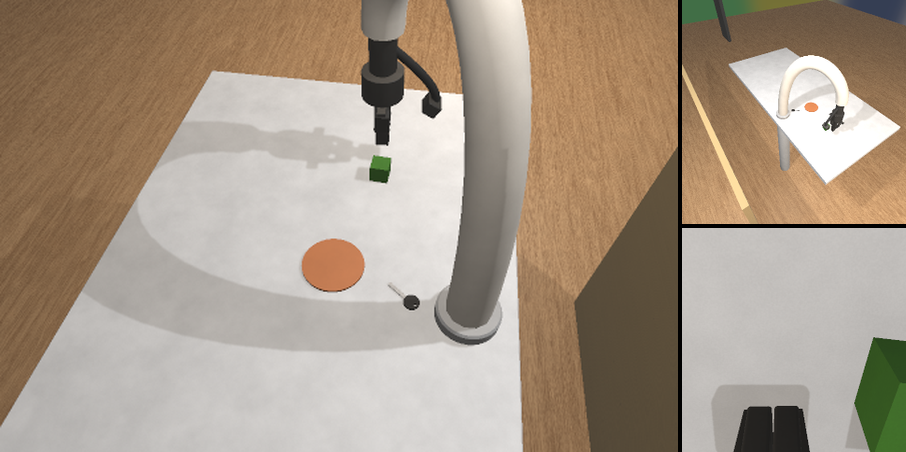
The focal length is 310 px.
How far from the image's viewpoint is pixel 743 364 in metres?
0.123

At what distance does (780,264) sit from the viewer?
107 millimetres

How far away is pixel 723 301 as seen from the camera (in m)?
0.112

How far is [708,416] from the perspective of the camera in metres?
0.134

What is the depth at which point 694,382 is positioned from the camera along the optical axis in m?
0.126

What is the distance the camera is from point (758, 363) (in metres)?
0.123
